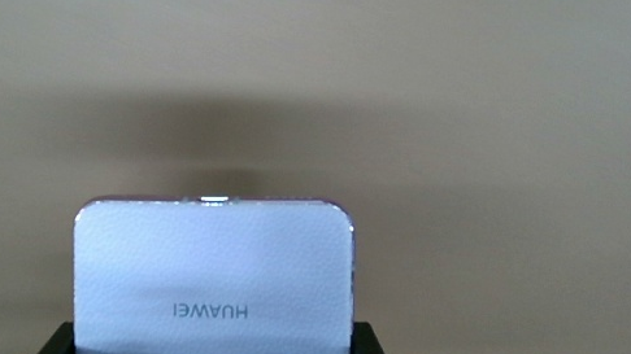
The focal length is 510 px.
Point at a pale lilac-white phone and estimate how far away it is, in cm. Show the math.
Position in the image: (214, 300)
Opposite edges: (74, 326), (351, 326)
Size in the image = 351 - 74 = 277 px
Real size ≈ 7.0 cm
Distance from the camera = focal length · real size / size in the image = 510 · 7.0 / 277 = 12.9 cm
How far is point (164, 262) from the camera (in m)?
0.124
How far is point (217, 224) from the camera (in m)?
0.123
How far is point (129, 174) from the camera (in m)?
0.240
